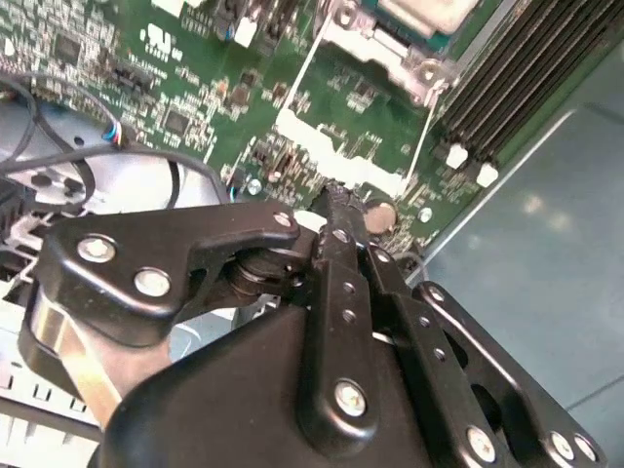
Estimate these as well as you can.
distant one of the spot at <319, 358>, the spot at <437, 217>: the spot at <437, 217>
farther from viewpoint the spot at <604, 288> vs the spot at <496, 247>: the spot at <496, 247>
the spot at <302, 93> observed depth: 192 mm
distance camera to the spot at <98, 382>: 61 mm
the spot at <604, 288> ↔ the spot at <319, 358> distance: 123 mm
